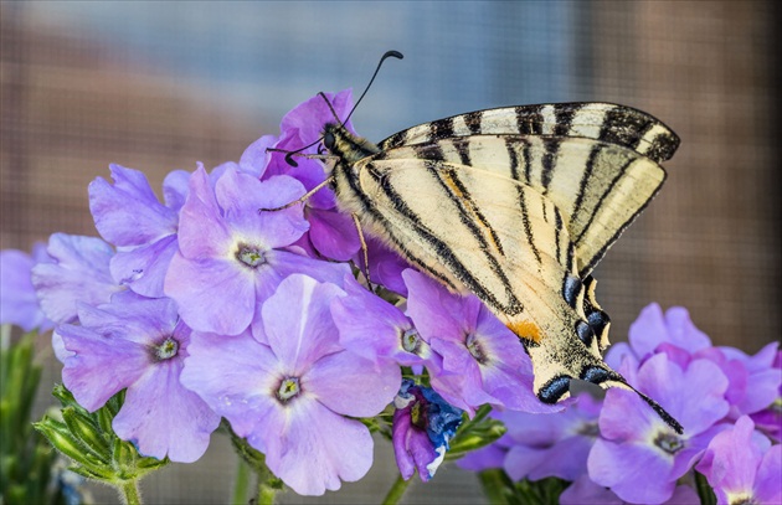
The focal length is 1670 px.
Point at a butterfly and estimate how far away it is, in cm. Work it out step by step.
Pixel: (515, 217)
Endpoints: (325, 124), (679, 426)
Span in pixels = √((679 − 325)² + (426 − 124)²) = 465 px
True span ≈ 6.2 cm
Distance = focal length × true span / span in pixels = 1670 × 6.2 / 465 = 22.3 cm
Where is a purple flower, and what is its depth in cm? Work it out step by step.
Pixel: (294, 388)
Endpoints: (247, 331), (361, 475)
Span in pixels = √((361 − 247)² + (475 − 331)²) = 184 px
True span ≈ 2.2 cm
Distance = focal length × true span / span in pixels = 1670 × 2.2 / 184 = 20.0 cm
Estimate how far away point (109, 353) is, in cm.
20.1
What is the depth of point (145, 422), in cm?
20.0
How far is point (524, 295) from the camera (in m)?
0.222
